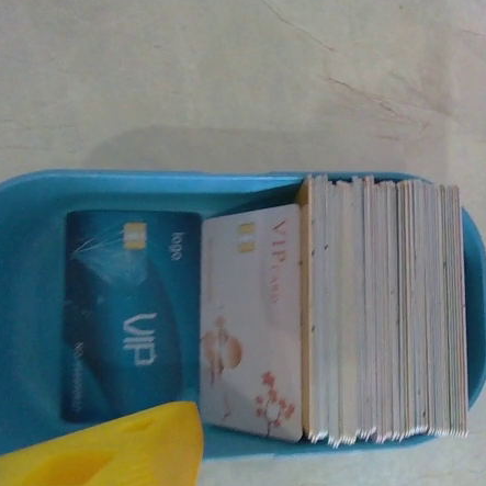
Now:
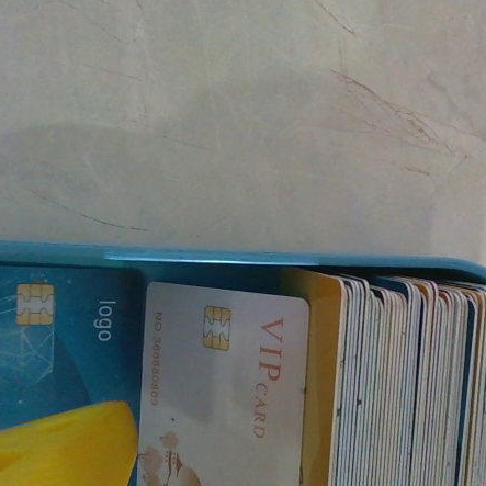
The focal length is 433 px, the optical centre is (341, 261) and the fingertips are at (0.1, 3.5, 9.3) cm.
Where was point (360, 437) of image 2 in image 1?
[329, 270]
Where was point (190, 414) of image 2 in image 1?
[231, 300]
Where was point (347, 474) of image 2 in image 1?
[321, 295]
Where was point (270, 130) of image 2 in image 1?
[279, 118]
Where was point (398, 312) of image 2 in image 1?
[347, 191]
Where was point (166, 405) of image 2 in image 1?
[216, 299]
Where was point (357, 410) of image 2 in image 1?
[325, 253]
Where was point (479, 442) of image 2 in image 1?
[414, 278]
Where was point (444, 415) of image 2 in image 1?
[385, 257]
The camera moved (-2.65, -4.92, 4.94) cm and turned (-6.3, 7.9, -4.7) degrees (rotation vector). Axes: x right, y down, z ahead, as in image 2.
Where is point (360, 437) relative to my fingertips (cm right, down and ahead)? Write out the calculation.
Match in image 1: (329, 270)
Lens distortion: small
Corrected for the turn = (329, 270) rotated by (6.3, -7.9, 4.7) degrees = (270, 219)
Disparity in y = 219 - 437 = -218 px
Pixels from centre = 219 - 261 = -42 px
Depth = (focal length * move down - pixels from centre * move ahead) / disparity = (433 * (-4.92) - (-42) * 4.94) / (-218) = (-2130.36 - (-207.48)) / (-218) = -1922.88 / (-218) = 8.8 cm
Right of the camera = (x - centre x) * depth / focal length = (360 - 341) * 8.8 / 433 = 0.4 cm
Down from the camera = (y - centre y) * depth / focal length = (437 - 261) * 8.8 / 433 = 3.6 cm
From the fingertips = (right, down, depth) - fingertips = (0.4, 3.6, 8.8) - (0.1, 3.5, 9.3) = (0.3, 0.1, -0.5) cm
Is that point where the fingertips would close? yes
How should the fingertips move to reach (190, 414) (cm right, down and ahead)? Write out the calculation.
Match in image 1: (231, 300)
Lens distortion: small
Corrected for the turn = (231, 300) rotated by (6.3, -7.9, 4.7) degrees = (164, 241)
Disparity in y = 241 - 414 = -173 px
Pixels from centre = 241 - 261 = -20 px
Depth = (focal length * move down - pixels from centre * move ahead) / disparity = (433 * (-4.92) - (-20) * 4.94) / (-173) = (-2130.36 - (-98.8)) / (-173) = -2031.56 / (-173) = 11.7 cm
Right of the camera = (x - centre x) * depth / focal length = (190 - 341) * 11.7 / 433 = -4.1 cm
Down from the camera = (y - centre y) * depth / focal length = (414 - 261) * 11.7 / 433 = 4.1 cm
From the fingertips = (right, down, depth) - fingertips = (-4.1, 4.1, 11.7) - (0.1, 3.5, 9.3) = (-4.2, 0.6, 2.4) cm
Is that point where the fingertips would close? no
